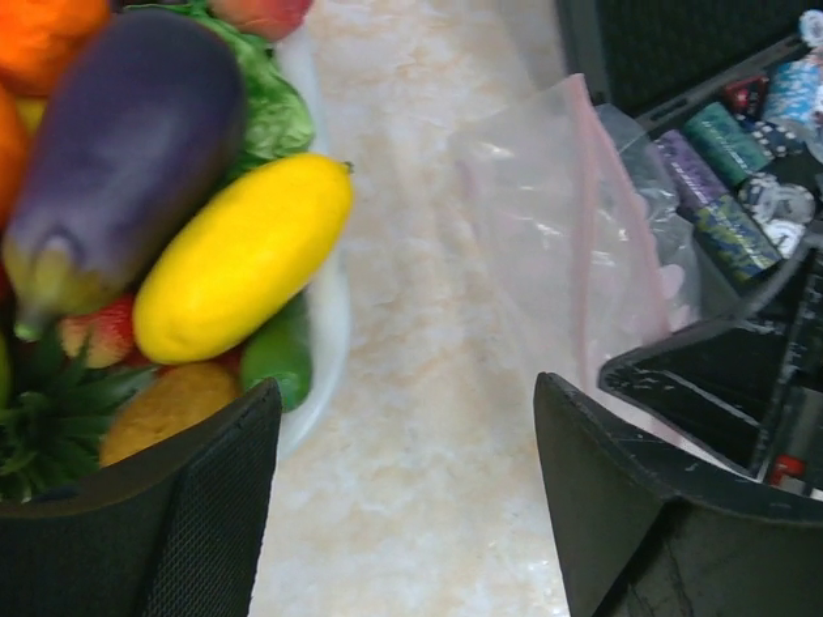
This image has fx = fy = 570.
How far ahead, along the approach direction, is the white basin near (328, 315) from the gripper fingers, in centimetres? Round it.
10 cm
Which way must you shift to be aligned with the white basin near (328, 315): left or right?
left
